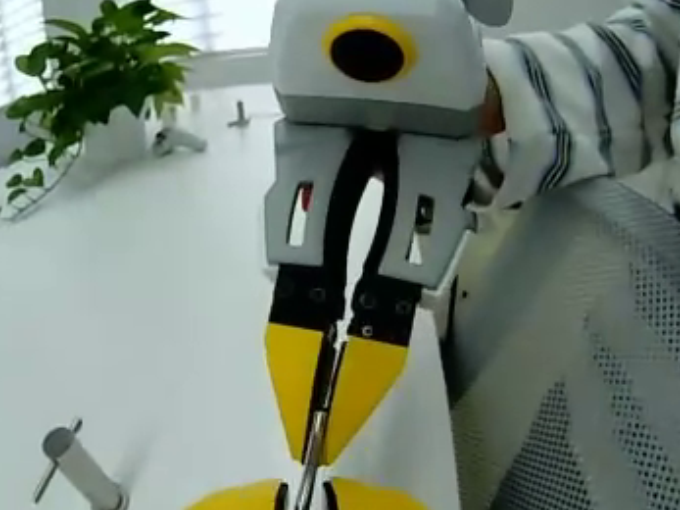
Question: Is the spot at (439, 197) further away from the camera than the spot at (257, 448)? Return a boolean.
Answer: False

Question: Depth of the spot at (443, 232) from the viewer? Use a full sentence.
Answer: Seen from the camera, the spot at (443, 232) lies at a depth of 144 mm.

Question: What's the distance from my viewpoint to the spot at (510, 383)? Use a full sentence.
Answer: As far as I can tell, the spot at (510, 383) is 260 mm from the camera.

